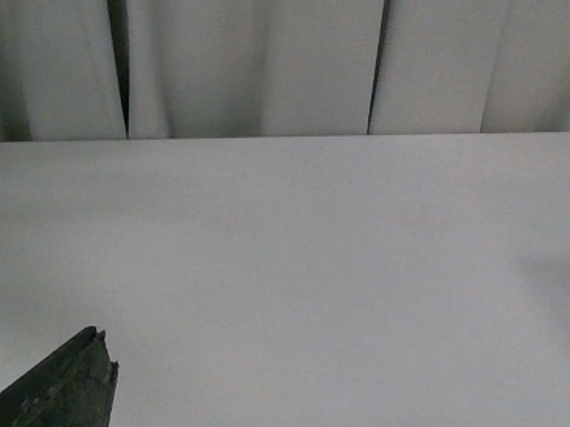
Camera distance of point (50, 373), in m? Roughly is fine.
0.08
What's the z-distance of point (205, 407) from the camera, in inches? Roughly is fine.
12
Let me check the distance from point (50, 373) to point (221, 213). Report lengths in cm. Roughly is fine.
38
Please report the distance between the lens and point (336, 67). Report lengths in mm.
517
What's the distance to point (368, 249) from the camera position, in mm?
425
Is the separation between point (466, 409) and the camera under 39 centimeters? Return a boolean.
true
